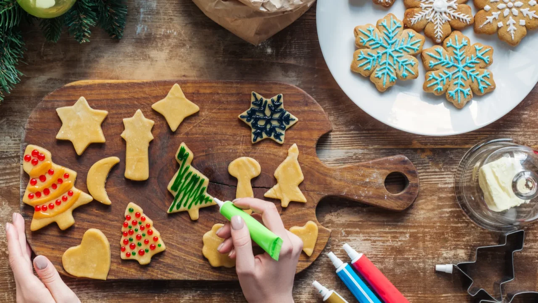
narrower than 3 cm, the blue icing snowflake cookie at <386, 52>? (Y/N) N
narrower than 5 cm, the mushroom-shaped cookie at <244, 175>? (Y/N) Y
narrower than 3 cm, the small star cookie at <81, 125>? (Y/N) N
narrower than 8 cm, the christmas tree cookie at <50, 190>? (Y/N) Y
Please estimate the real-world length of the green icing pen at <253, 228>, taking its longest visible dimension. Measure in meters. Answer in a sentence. Based on the photo, the length of the green icing pen at <253, 228> is estimated at 0.085 m.
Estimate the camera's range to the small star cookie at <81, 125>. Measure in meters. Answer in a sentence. The z-distance from the camera to the small star cookie at <81, 125> is 0.595 m.
